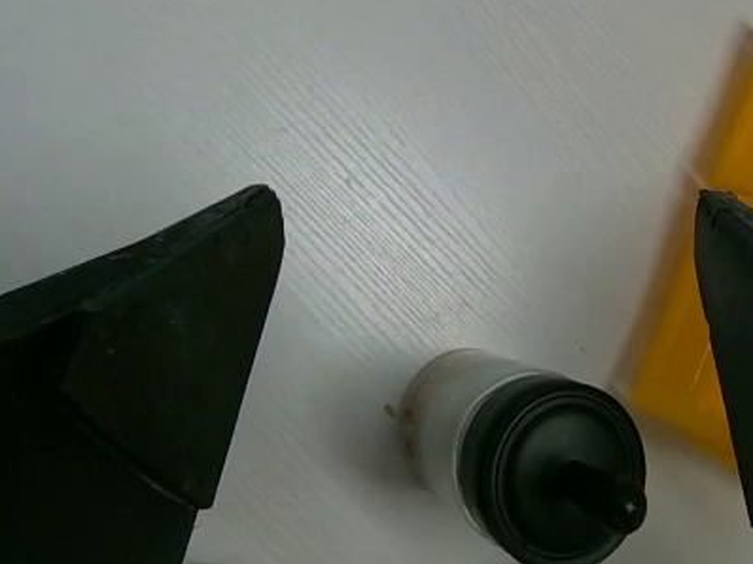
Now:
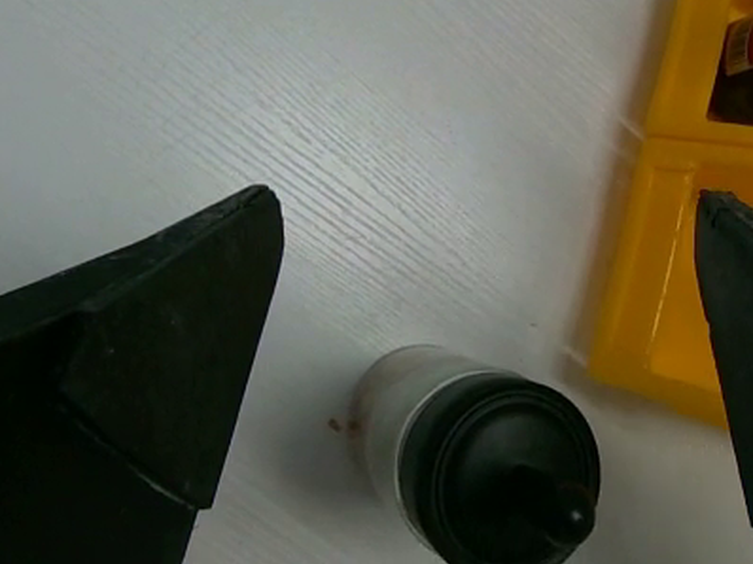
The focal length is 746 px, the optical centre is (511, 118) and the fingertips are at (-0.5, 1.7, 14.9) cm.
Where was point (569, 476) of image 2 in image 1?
[621, 472]
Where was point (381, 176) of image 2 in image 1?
[463, 186]
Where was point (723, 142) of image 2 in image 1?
out of view
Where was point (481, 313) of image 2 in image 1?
[536, 329]
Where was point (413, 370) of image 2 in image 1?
[470, 368]
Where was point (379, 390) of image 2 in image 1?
[437, 384]
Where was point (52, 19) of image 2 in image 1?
[200, 0]
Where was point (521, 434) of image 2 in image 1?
[573, 432]
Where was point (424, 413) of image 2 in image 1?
[484, 407]
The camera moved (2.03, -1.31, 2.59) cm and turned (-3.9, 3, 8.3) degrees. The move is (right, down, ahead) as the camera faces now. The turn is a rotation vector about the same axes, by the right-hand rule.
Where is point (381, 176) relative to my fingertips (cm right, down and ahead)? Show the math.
Same point in image 1: (463, 186)
Lens distortion: small
Corrected for the turn = (463, 186) rotated by (3.9, -3, -8.3) degrees = (431, 144)
Shift in x = 431 - 381 = 50 px
Pixels from centre = 431 - 511 = -80 px
Depth = (focal length * move right - pixels from centre * move ahead) / shift = (746 * 2.03 - (-80) * 2.59) / 50 = (1514.38 - (-207.2)) / 50 = 1721.58 / 50 = 34.4 cm
Right of the camera = (x - centre x) * depth / focal length = (381 - 511) * 34.4 / 746 = -6.0 cm
Down from the camera = (y - centre y) * depth / focal length = (176 - 118) * 34.4 / 746 = 2.7 cm
Offset = (right, down, depth) - fingertips = (-6.0, 2.7, 34.4) - (-0.5, 1.7, 14.9) = (-5.5, 1.0, 19.5) cm
Would the fingertips close on that exact spot? no
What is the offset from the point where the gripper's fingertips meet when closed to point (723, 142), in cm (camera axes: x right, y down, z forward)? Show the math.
Same point in image 1: out of view, so can't triangulate
Depth by eye ≈ 35.3 cm
Right of the camera = (x - centre x) * depth / focal length = (723 - 511) * 35.3 / 746 = 10.0 cm
Down from the camera = (y - centre y) * depth / focal length = (142 - 118) * 35.3 / 746 = 1.1 cm
Offset = (right, down, depth) - fingertips = (10.0, 1.1, 35.3) - (-0.5, 1.7, 14.9) = (10.5, -0.6, 20.4) cm
Would the fingertips close on that exact spot? no
